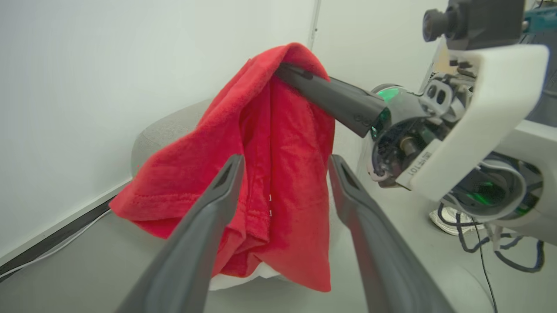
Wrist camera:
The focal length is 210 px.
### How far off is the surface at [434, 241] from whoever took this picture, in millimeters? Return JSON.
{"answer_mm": 710}

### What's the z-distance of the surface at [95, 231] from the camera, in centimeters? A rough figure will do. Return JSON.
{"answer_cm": 55}

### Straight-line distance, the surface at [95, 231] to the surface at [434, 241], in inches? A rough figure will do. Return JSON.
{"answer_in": 41}

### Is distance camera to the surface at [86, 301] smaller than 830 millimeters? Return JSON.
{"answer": true}

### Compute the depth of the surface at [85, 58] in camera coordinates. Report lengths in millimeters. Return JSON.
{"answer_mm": 466}

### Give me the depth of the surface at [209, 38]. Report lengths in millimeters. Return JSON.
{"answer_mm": 723}

